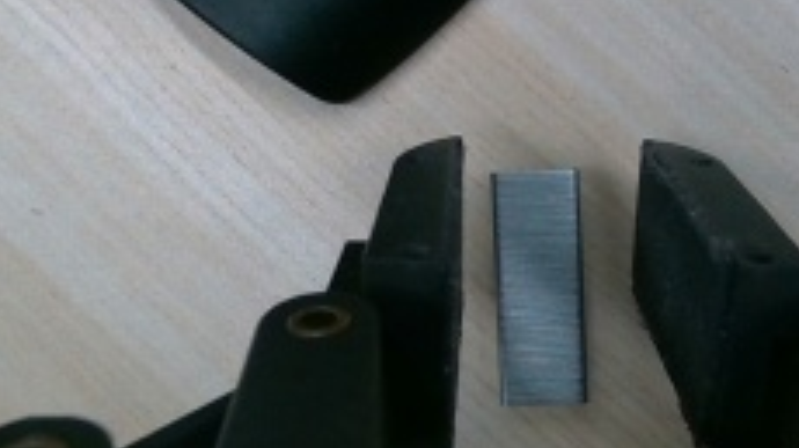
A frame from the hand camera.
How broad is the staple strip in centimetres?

about 1.1 cm

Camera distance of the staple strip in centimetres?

about 9.5 cm

